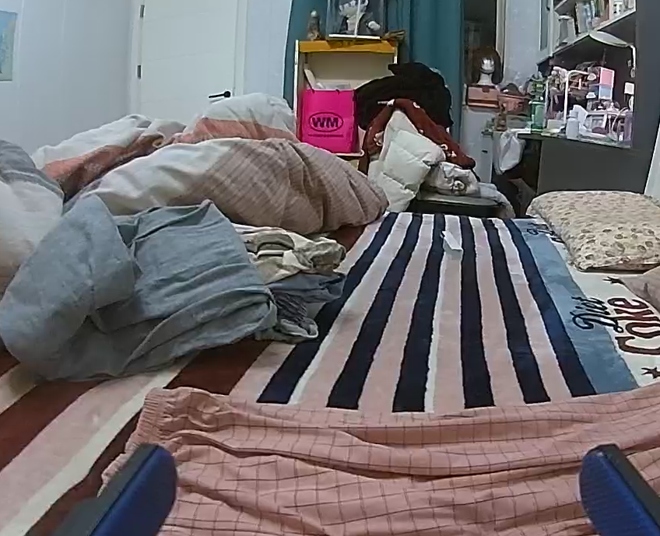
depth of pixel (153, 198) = 749 mm
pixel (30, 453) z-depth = 356 mm
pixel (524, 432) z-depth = 394 mm
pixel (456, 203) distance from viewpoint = 2022 mm
